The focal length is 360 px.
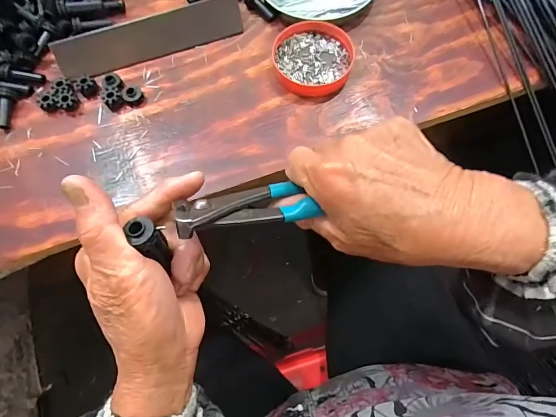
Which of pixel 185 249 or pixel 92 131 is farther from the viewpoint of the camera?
pixel 92 131

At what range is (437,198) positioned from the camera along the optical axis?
187 millimetres

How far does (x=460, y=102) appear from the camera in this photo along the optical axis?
1.162ft

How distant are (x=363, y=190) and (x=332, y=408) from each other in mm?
206

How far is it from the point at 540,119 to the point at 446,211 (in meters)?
0.26

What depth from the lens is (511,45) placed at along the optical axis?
37.4cm

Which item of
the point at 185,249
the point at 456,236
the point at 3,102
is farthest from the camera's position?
the point at 3,102

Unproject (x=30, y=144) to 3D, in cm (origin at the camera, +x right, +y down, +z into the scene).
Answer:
(-23.8, -6.2, 34.5)

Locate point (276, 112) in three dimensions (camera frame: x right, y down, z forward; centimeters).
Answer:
(-0.1, -9.5, 35.3)

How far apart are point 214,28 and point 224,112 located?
0.333 ft

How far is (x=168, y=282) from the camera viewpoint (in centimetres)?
21.6

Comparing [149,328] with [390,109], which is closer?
[149,328]

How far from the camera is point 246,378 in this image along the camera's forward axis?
56.5cm

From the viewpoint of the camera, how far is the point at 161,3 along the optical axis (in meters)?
0.40

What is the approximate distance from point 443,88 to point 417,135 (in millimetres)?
191

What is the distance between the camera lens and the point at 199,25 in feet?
1.24

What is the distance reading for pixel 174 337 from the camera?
21.2 centimetres

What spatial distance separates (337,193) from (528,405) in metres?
0.18

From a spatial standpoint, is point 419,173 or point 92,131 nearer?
point 419,173

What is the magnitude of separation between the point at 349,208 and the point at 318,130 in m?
0.17

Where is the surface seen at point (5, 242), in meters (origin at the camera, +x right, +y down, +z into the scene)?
(-0.237, 0.029, 0.311)

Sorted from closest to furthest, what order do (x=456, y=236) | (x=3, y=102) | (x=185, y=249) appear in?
(x=456, y=236) → (x=185, y=249) → (x=3, y=102)

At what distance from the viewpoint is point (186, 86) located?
0.37 meters
